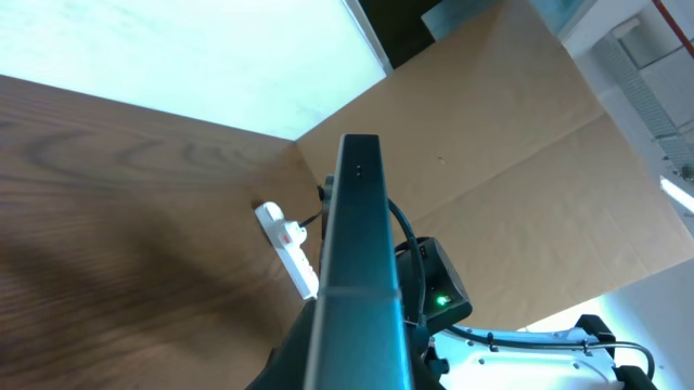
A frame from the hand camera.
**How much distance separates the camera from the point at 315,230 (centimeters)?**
94.5

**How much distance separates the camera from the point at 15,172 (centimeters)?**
34.6

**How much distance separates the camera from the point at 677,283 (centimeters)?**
269.4

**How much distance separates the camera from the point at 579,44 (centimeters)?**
282.7

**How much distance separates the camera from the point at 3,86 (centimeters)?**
38.2

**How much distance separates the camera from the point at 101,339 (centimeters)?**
33.3

